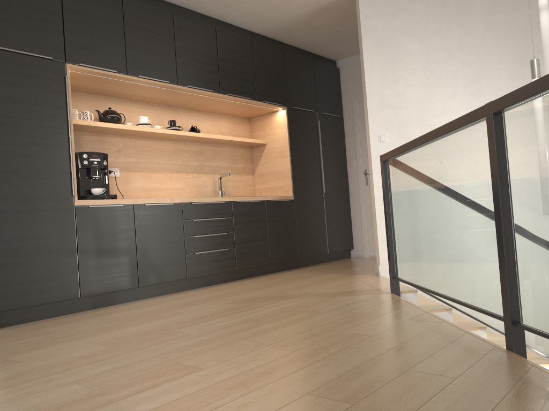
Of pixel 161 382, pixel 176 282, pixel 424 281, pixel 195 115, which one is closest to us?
pixel 161 382

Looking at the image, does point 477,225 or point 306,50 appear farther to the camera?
point 306,50

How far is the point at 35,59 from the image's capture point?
344cm

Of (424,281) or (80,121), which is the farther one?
(80,121)

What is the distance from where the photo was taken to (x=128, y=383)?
184cm

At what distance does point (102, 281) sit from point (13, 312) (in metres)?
0.65

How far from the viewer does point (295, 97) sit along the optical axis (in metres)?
5.71

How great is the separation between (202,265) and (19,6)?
2.53 m

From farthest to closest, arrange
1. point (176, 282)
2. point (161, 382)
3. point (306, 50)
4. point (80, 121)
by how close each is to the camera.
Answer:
point (306, 50) > point (176, 282) > point (80, 121) > point (161, 382)

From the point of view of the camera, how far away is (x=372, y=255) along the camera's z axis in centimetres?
625

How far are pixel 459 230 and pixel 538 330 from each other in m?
0.69

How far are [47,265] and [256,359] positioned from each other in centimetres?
207

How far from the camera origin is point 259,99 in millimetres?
5220

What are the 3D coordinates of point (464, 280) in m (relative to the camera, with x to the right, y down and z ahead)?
(0.92, 0.37, 2.31)

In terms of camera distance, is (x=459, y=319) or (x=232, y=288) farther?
(x=232, y=288)

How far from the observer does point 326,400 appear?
1.53 meters

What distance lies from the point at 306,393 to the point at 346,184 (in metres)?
4.96

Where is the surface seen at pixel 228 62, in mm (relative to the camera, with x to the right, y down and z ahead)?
(-479, -1474, 4906)

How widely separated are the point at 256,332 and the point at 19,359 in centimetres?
117

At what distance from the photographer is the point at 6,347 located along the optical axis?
262 cm

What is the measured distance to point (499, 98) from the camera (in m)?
1.84

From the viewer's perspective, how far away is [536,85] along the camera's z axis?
1610 millimetres

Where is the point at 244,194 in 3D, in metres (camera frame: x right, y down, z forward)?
(-0.36, -0.13, 5.78)
